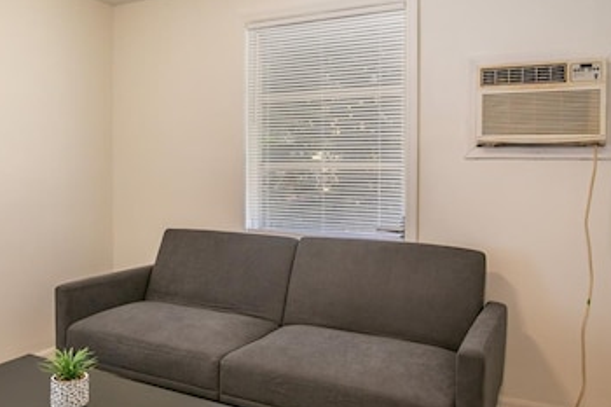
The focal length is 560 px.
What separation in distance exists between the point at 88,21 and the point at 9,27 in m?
0.63

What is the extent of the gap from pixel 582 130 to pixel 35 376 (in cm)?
250

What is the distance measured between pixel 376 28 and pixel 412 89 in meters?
0.42

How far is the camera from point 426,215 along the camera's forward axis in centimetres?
301

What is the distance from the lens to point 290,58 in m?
3.33

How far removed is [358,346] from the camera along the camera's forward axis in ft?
8.37

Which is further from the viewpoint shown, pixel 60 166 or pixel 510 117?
pixel 60 166

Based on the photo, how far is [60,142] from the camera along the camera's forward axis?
350 cm

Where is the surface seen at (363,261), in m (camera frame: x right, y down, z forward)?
(0.29, 0.28, 2.90)

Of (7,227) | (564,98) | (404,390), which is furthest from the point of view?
(7,227)

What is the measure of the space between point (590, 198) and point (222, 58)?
86.7 inches

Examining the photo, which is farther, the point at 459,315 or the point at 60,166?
the point at 60,166

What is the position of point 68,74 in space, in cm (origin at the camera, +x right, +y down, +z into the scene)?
(-152, -83, 352)

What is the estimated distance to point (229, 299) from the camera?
10.4ft

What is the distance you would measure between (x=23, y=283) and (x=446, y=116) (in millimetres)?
2585

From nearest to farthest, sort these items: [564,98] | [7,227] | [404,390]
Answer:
1. [404,390]
2. [564,98]
3. [7,227]

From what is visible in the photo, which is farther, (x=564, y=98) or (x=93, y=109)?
(x=93, y=109)

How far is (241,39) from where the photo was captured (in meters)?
3.42

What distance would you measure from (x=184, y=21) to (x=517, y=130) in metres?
2.18

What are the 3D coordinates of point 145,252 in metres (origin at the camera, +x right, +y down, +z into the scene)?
(-1.10, 0.33, 3.87)

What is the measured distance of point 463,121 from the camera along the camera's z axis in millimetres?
2892

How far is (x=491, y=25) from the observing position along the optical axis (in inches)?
110

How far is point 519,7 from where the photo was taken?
274 cm
